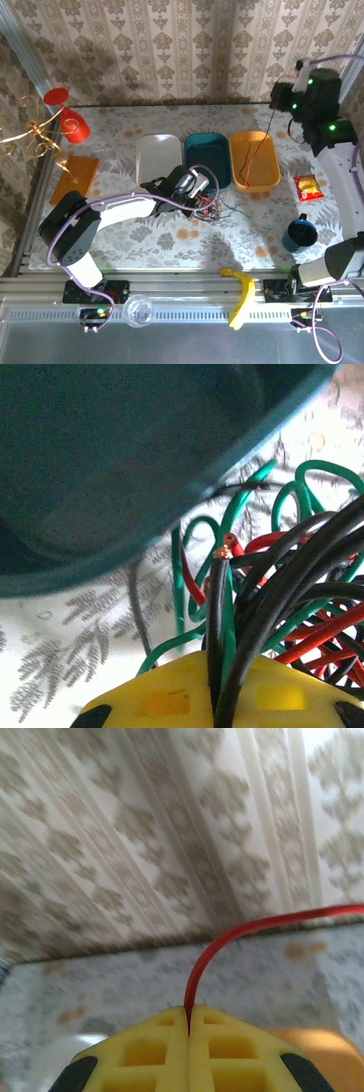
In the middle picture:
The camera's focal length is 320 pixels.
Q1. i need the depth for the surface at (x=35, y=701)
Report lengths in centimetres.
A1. Roughly 13.7 centimetres.

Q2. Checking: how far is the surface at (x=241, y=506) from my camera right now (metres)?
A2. Somewhere near 0.144 metres.

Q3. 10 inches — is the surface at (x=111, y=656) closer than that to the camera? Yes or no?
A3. yes

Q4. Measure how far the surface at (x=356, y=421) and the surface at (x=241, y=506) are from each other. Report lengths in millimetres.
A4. I get 83 millimetres.

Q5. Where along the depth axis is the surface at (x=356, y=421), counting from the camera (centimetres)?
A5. The depth is 16.1 centimetres.

